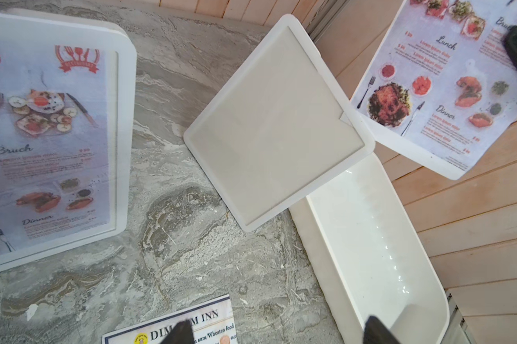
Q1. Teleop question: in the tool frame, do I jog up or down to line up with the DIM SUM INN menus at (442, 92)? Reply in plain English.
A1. In the tool frame, pointing straight at the DIM SUM INN menus at (442, 92) requires the gripper to move up.

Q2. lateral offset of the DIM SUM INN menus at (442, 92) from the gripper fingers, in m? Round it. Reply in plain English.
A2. The off-center distance of the DIM SUM INN menus at (442, 92) from the gripper centerline is 0.15 meters to the right.

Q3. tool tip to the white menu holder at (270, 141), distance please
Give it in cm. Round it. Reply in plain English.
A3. The white menu holder at (270, 141) is located 24 centimeters from the end effector's fingertips.

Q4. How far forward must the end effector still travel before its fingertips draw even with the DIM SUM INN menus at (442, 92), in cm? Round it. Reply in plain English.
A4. For the fingertips to be even with the DIM SUM INN menus at (442, 92), the arm must advance 19 centimeters.

